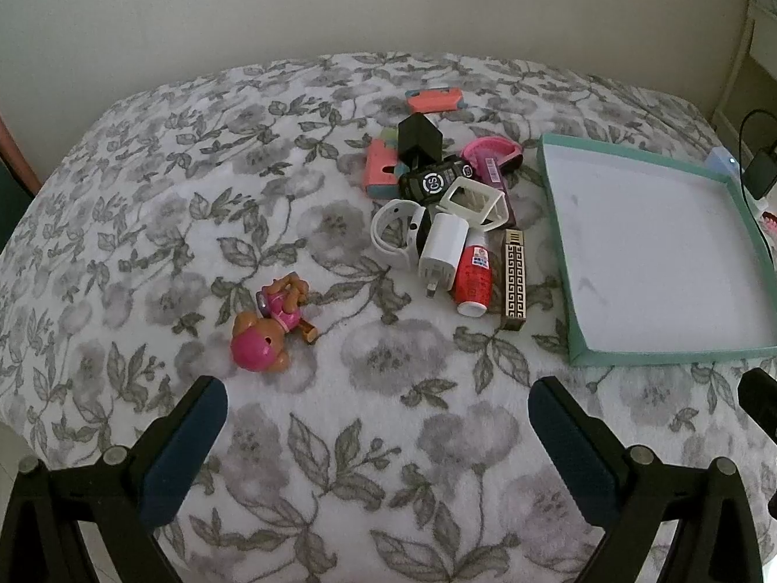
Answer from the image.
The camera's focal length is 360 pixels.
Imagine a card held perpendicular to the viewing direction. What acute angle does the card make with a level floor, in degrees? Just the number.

30

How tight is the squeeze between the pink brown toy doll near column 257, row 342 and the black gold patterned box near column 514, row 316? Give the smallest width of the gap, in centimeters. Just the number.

13.3

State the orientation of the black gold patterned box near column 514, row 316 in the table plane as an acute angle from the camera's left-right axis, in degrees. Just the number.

80

